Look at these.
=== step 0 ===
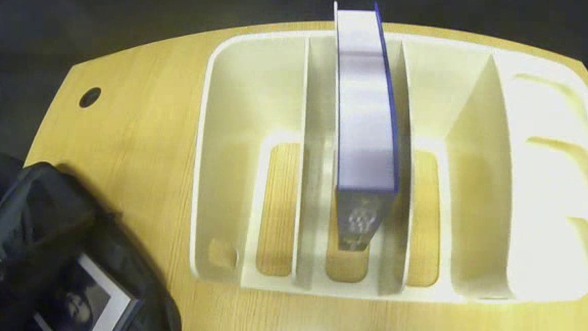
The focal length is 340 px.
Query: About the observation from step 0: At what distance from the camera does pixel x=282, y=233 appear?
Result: 0.364 metres
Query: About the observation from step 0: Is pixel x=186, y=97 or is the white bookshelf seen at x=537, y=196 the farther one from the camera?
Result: pixel x=186, y=97
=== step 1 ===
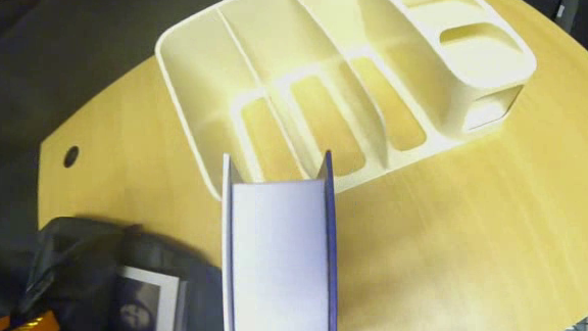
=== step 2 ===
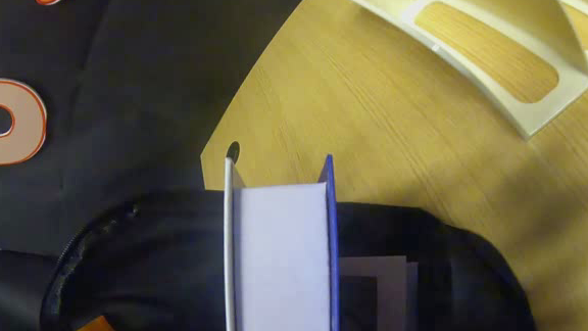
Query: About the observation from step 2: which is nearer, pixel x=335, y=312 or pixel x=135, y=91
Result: pixel x=335, y=312
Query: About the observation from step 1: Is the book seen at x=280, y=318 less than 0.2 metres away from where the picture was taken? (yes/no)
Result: yes
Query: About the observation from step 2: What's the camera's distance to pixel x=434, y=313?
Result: 0.205 metres
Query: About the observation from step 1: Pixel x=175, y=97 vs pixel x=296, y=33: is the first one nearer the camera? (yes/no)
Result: yes
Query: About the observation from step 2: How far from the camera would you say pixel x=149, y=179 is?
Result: 0.789 metres
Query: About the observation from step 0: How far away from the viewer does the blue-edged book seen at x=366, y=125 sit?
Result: 0.162 metres
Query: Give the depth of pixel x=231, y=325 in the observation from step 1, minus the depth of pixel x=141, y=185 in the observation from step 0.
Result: -0.352 metres
